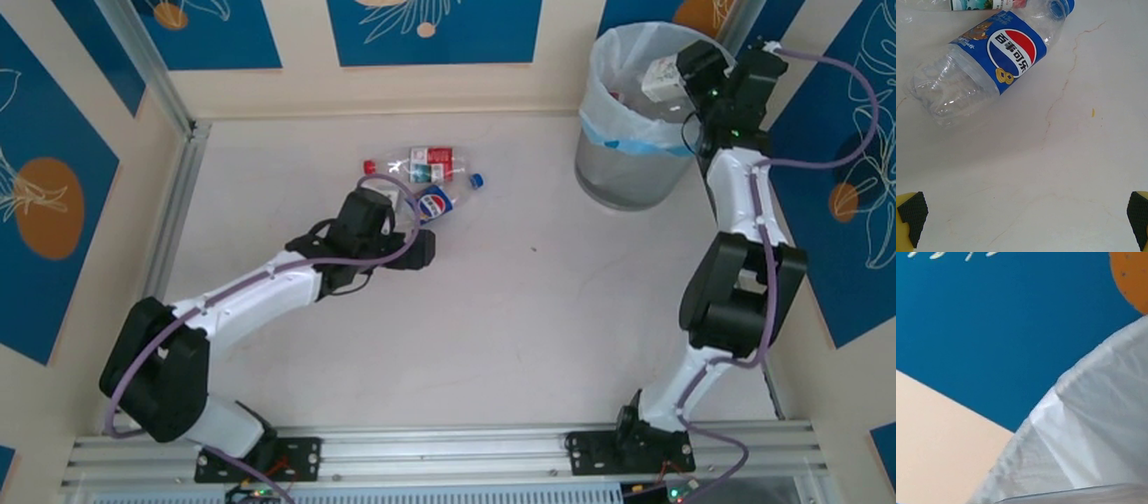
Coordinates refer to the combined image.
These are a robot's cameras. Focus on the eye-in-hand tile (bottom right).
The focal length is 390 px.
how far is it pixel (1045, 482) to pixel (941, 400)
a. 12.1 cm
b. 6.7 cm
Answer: a
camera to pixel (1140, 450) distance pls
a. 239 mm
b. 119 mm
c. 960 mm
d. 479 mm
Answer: a
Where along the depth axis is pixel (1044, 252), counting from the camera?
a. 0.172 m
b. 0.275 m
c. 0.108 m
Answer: b
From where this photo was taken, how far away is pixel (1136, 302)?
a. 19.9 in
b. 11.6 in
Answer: b
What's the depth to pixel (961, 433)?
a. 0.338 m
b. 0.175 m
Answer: a
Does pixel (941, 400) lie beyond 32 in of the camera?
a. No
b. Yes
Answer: a
